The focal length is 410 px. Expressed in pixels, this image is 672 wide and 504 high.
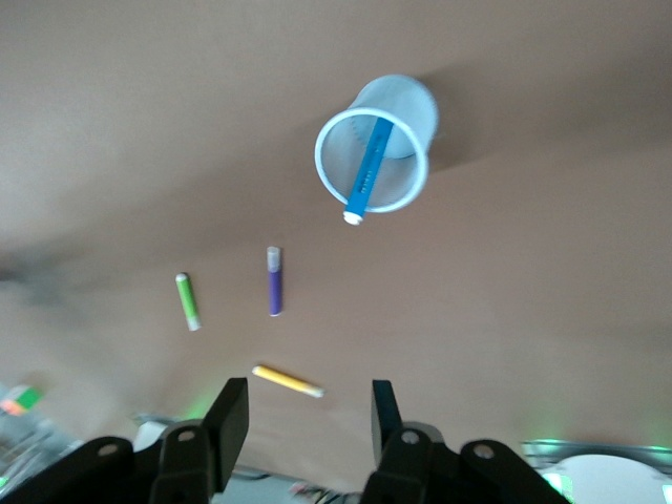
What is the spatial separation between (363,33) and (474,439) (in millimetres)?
649

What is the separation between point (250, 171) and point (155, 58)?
152 millimetres

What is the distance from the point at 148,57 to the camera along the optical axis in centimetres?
43.0

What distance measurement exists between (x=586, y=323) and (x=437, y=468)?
0.45m

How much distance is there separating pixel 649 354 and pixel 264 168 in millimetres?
500

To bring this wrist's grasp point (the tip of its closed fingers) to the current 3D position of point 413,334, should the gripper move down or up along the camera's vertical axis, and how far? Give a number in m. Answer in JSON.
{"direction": "down", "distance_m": 0.054}

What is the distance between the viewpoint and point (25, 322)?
0.98m

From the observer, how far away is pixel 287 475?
107.1 cm

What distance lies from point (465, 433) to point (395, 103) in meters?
0.59

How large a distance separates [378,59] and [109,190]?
17.13 inches

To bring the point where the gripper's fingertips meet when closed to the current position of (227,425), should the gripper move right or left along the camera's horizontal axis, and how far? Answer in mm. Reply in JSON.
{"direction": "left", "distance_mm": 25}

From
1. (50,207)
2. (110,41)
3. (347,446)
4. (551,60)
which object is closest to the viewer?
(551,60)

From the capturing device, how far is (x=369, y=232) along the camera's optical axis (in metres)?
0.49

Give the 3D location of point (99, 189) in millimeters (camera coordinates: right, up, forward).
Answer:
(-348, 93, 587)

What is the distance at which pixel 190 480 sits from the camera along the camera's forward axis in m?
0.09

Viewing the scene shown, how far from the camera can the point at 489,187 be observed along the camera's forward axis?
1.325 ft

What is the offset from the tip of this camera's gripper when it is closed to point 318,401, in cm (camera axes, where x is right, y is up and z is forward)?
(-2.7, -22.3, 61.1)

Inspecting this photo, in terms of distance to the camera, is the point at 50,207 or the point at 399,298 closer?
the point at 399,298

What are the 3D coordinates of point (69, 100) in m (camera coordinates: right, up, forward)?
(-0.334, 0.191, 0.500)

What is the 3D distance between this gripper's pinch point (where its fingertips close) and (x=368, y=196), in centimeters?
20.7

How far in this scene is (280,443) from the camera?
95.5cm

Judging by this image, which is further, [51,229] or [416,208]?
[51,229]

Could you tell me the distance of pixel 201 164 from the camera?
500mm

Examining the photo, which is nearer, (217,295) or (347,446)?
(217,295)

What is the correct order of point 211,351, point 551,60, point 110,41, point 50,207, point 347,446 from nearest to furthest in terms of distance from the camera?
point 551,60, point 110,41, point 50,207, point 211,351, point 347,446

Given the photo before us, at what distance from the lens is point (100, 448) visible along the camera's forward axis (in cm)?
10.6

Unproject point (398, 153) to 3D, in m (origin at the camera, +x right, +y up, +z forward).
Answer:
(0.060, 0.100, 0.407)
